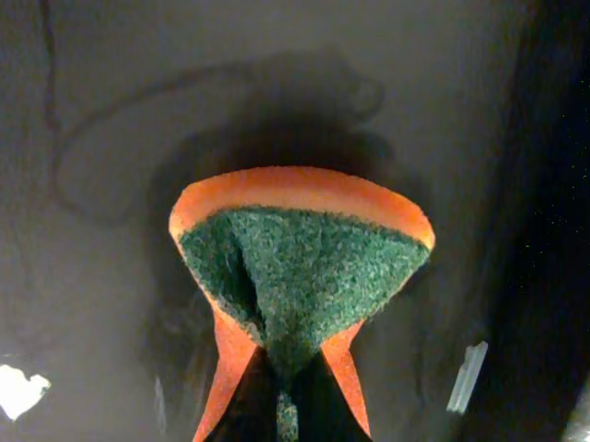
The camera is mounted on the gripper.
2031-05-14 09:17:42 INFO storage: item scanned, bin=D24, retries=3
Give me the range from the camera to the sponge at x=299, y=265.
Somewhere near 82 mm.
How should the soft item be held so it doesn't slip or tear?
Pinch it firmly but gently.
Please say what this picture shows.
A dark gripper is pinching a green and orange sponge above a dark, shiny surface.
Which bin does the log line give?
Bin D24
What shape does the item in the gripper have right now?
It fans out from a narrow pinched part to a wide, curved top edge.
